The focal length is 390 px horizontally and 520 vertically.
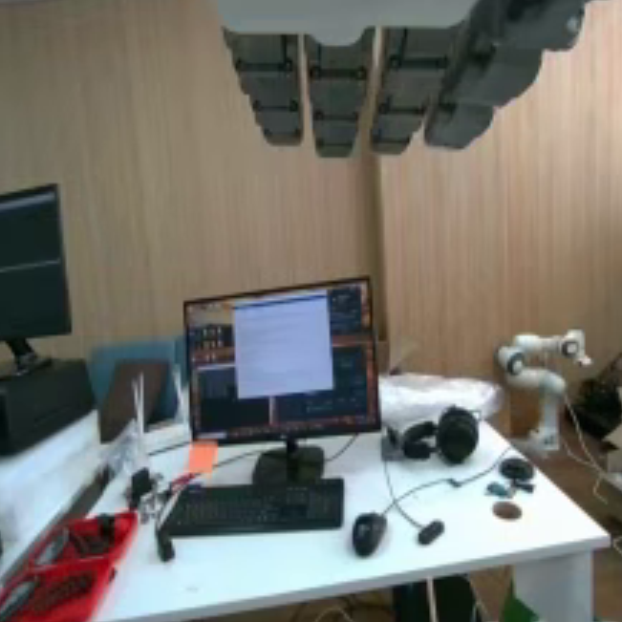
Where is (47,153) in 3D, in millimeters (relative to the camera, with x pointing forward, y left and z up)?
(2612, 1761, 795)

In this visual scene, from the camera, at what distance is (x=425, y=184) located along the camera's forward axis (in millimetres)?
2632

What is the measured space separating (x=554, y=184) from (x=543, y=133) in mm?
278

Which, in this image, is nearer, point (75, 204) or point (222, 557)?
point (222, 557)

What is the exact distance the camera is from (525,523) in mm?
814

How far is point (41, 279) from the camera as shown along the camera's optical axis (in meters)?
1.175

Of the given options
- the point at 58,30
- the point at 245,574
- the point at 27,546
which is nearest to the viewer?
the point at 245,574

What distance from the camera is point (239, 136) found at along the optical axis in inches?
104.03

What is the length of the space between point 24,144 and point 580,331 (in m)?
3.758

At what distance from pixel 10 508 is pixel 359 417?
89.5 cm

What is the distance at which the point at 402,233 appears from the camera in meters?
2.648

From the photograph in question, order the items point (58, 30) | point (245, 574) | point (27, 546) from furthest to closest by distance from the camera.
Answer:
point (58, 30) > point (27, 546) > point (245, 574)

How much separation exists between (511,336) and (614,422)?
0.745 meters

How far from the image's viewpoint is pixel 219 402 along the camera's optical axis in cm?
112.4

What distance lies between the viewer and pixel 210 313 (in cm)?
113.4

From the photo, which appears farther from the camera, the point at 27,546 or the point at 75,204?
the point at 75,204

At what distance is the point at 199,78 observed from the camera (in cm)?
260.2

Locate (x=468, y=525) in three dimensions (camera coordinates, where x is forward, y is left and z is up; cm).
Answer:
(83.2, -33.7, -34.7)

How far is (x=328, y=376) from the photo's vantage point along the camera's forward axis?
3.557ft

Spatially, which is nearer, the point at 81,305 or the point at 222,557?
the point at 222,557

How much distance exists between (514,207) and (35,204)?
8.865ft

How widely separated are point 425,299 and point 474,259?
15.60 inches

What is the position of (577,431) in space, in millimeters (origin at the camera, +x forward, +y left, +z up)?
(2700, -1858, -632)
